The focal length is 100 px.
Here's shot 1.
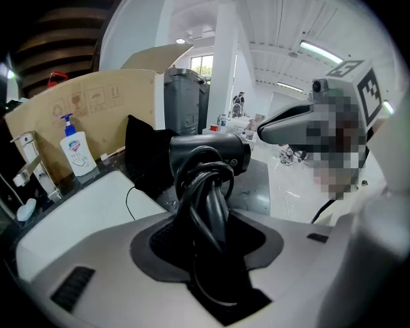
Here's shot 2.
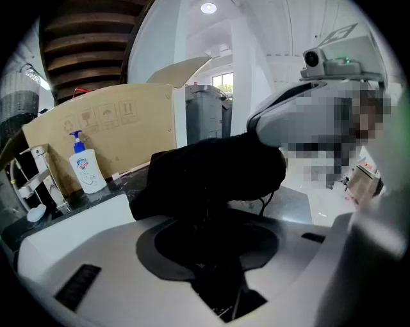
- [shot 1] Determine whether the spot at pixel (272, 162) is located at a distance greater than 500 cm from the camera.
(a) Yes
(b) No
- (b) No
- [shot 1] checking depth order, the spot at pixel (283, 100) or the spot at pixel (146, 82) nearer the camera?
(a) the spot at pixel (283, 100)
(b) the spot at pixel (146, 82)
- (b) the spot at pixel (146, 82)
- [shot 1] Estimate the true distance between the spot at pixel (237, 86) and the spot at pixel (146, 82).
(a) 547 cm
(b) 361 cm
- (a) 547 cm
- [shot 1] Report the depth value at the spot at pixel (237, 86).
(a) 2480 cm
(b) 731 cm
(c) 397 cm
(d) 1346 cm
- (c) 397 cm
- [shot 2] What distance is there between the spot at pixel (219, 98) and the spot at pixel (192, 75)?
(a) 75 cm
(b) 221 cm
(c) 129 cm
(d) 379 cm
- (a) 75 cm
